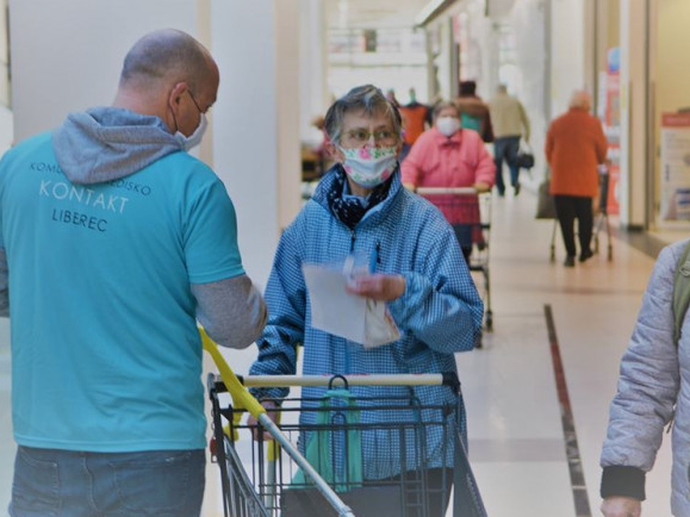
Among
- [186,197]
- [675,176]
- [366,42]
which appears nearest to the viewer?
[186,197]

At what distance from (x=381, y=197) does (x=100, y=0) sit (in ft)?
9.51

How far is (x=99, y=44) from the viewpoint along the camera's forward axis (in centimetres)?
596

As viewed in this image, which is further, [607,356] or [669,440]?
[607,356]

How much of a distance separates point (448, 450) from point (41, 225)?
42.8 inches

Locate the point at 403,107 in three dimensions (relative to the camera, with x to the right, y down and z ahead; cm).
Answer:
(79, -205, 1966)

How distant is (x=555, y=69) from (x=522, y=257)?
42.0ft

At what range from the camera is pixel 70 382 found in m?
2.71

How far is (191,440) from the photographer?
8.98ft

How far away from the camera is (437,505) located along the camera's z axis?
3.26m

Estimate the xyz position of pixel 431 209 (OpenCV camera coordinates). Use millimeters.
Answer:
(210, -119, 3486)

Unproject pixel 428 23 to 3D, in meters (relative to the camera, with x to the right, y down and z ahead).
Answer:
(3.15, -8.89, 54.62)

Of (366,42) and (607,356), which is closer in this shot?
(607,356)

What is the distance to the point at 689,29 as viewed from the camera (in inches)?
757

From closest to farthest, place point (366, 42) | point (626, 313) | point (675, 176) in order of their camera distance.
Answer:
point (626, 313)
point (675, 176)
point (366, 42)

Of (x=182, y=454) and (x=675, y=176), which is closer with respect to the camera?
(x=182, y=454)

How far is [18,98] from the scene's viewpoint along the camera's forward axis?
232 inches

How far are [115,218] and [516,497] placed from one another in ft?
12.8

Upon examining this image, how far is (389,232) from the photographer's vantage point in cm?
340

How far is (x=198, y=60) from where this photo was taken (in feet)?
9.20

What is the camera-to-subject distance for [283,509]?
3.09 metres

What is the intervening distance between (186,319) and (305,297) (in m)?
0.85

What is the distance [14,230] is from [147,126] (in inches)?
13.0
